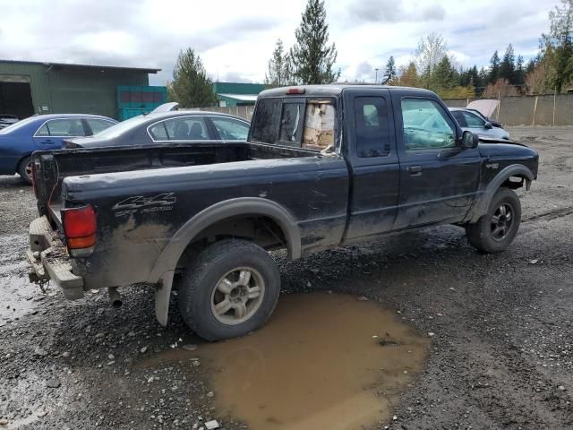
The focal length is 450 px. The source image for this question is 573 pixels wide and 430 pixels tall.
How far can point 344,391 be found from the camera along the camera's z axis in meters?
2.95

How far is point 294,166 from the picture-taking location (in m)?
3.66

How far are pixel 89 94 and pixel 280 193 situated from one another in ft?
117

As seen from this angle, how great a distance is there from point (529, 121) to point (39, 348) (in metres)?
31.2

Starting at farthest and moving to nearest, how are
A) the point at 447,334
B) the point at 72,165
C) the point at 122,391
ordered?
the point at 72,165, the point at 447,334, the point at 122,391

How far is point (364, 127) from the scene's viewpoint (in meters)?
4.10

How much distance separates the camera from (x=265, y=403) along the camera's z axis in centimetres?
285

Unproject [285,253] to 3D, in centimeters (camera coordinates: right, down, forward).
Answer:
(-2, 47, 562)

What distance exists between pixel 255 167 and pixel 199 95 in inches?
1459

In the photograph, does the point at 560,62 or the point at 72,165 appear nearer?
the point at 72,165

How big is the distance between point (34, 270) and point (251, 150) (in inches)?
99.4

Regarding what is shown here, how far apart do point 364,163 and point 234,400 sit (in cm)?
225

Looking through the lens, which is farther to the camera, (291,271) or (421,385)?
(291,271)

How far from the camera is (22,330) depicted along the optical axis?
3.73 meters

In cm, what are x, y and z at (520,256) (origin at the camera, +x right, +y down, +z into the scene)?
(282, 50, 545)

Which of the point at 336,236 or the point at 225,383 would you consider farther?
the point at 336,236

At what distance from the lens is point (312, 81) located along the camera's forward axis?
933 inches

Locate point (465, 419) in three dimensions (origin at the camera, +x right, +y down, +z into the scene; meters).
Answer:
(1.06, 1.22, 2.69)

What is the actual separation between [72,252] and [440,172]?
3438mm

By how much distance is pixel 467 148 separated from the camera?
4.77 metres

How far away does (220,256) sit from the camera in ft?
11.1

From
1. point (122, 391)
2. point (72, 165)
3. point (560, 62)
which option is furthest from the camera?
point (560, 62)

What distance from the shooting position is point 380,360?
332 cm
